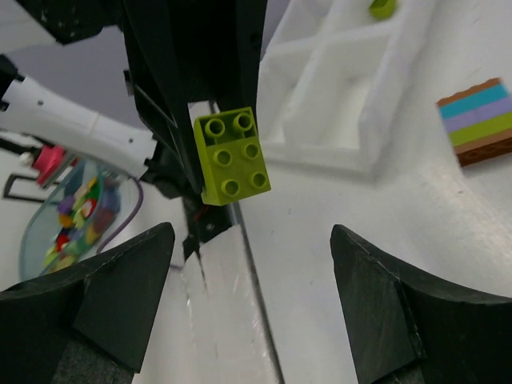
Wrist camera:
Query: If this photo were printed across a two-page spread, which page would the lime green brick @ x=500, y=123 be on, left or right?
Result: right
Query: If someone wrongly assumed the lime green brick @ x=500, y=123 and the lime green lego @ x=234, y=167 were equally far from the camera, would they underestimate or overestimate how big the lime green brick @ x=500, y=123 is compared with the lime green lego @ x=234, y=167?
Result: underestimate
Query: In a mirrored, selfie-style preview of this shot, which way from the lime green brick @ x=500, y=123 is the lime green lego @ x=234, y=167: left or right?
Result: right
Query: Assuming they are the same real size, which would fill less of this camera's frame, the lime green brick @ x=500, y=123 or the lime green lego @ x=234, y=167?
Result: the lime green brick
